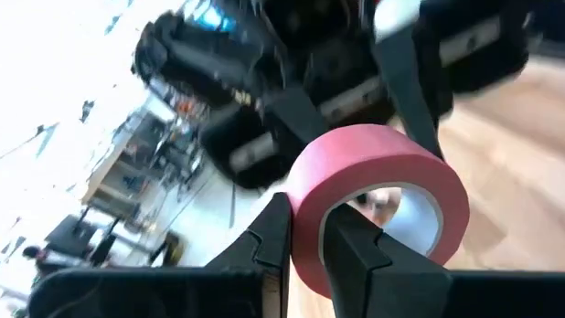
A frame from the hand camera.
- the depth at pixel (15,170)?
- around 385 centimeters
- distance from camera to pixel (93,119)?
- around 445 centimeters
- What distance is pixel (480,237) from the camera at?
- around 31 centimeters
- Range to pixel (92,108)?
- around 437 centimeters
